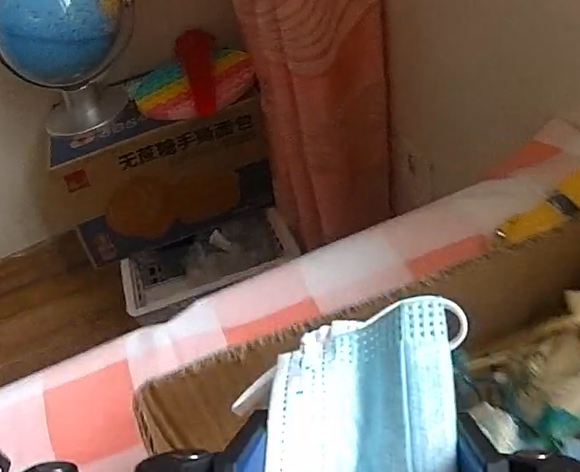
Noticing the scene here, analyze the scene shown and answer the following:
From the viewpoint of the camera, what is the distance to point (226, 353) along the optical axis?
244mm

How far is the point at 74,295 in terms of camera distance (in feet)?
3.88

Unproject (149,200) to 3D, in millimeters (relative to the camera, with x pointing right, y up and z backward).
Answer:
(-217, 55, -947)

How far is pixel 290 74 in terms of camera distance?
0.72 metres

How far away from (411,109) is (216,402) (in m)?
0.57

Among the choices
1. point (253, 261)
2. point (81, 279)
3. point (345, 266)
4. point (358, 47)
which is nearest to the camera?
point (345, 266)

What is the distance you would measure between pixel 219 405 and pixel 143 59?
0.91m

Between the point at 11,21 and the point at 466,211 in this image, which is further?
the point at 11,21

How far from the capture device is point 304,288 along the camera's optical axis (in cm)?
36.1

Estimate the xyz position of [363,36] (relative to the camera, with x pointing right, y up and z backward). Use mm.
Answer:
(84, 242, -724)

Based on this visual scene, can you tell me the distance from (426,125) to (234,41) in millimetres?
478

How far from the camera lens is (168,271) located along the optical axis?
1018mm

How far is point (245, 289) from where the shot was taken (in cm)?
36.8

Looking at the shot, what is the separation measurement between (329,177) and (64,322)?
62.8 cm

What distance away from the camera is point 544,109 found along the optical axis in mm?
488

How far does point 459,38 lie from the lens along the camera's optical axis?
0.58 metres

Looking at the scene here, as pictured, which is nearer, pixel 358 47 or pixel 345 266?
pixel 345 266

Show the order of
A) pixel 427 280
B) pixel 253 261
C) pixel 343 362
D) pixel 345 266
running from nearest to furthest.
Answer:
pixel 343 362, pixel 427 280, pixel 345 266, pixel 253 261

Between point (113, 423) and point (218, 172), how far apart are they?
671 mm

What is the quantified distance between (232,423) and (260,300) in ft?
0.33

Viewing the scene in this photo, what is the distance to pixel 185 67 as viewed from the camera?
3.221 ft

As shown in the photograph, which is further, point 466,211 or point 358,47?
point 358,47

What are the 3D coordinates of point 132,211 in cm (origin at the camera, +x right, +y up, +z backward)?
(-24.5, 3.9, -94.7)
